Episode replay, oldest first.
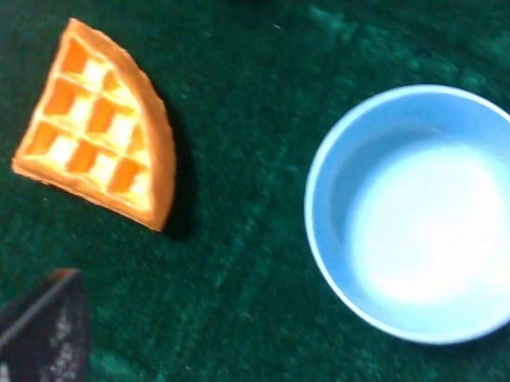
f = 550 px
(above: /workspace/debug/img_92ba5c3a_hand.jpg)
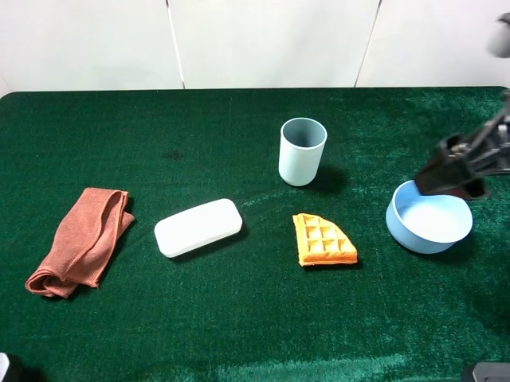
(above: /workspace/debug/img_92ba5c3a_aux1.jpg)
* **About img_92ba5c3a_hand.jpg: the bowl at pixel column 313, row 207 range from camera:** 26.2 cm
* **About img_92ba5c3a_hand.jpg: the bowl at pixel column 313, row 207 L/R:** Right
